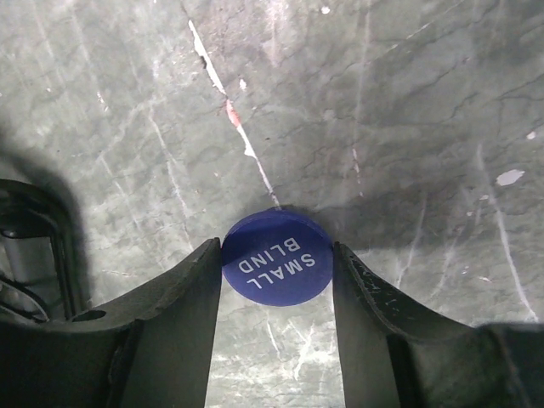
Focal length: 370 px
Of the spot at x=433, y=178 and the spot at x=278, y=388, the one farther from the camera is the spot at x=278, y=388.
The camera's distance to the spot at x=524, y=198 comes out to 122 mm.
Ranking the spot at x=13, y=87 and the spot at x=541, y=391 by depth, the farther comes out as the spot at x=13, y=87.
Between the spot at x=422, y=206 and the spot at x=457, y=97, the one that comes first in depth is the spot at x=457, y=97.
A straight line from the spot at x=541, y=391 to the spot at x=457, y=97 would be 102 mm long.
A string stretched from the spot at x=433, y=178 to the spot at x=524, y=198 would measure 32 mm.
The segment joining the spot at x=422, y=206 and the spot at x=278, y=388 has a length of 154 mm.
